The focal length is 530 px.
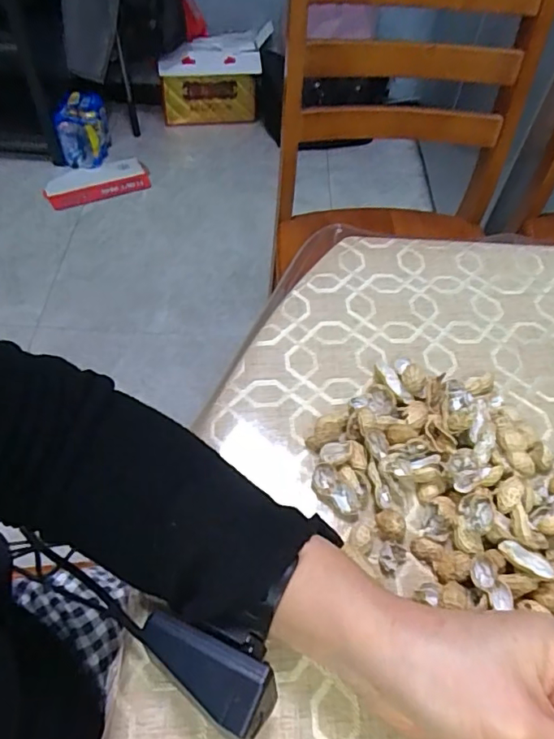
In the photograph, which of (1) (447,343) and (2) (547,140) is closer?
(1) (447,343)

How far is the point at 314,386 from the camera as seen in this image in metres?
0.400

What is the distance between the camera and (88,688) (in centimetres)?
43.4

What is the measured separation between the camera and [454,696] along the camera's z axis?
0.704 feet

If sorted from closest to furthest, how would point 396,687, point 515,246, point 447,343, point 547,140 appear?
point 396,687 < point 447,343 < point 515,246 < point 547,140

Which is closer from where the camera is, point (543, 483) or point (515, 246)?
point (543, 483)

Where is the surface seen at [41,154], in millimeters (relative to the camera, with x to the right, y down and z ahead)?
(-746, -682, 1669)

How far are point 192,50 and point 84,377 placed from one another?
1727 mm

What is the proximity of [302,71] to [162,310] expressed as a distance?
69.0cm

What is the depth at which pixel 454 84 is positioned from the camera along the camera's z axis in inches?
35.59

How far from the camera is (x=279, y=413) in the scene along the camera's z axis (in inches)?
15.19

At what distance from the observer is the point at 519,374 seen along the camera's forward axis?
0.420 metres

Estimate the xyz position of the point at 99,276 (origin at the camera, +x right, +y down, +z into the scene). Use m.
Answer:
(-0.467, -0.245, 1.382)

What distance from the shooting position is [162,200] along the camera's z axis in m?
1.668

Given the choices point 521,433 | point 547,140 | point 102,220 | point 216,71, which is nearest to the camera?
point 521,433

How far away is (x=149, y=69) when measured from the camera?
1.757 meters

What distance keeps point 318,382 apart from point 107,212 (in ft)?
4.535

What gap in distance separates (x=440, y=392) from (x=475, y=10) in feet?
2.528

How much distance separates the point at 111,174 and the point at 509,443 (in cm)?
164.4

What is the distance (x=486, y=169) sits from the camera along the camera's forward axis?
39.63 inches

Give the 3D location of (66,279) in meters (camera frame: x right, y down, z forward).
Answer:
(-0.560, -0.239, 1.397)

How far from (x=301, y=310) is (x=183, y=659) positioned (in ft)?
0.920

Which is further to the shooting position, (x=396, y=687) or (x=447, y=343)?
(x=447, y=343)
